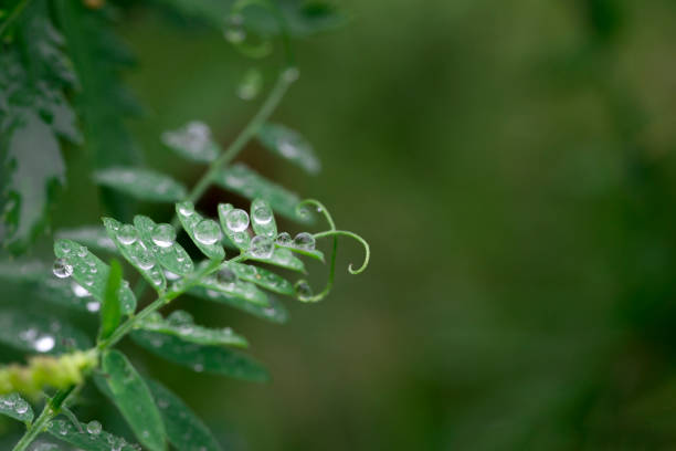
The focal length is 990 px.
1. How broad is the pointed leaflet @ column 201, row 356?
0.4 centimeters.
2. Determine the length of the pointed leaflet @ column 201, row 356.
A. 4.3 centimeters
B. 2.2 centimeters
B
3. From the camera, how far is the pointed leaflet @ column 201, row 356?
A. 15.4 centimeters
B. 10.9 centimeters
A
